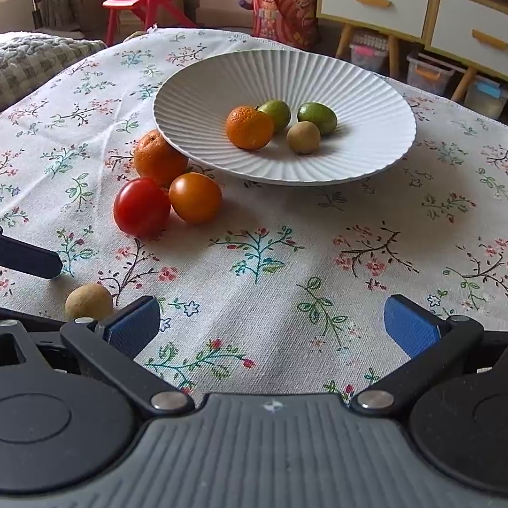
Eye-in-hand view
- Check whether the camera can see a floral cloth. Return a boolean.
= True
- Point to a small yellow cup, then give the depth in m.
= Not in the image
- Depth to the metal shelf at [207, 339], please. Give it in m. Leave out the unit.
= Metal shelf not found
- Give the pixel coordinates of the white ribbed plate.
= [350, 95]
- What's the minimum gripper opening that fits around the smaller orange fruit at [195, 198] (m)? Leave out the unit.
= 0.032
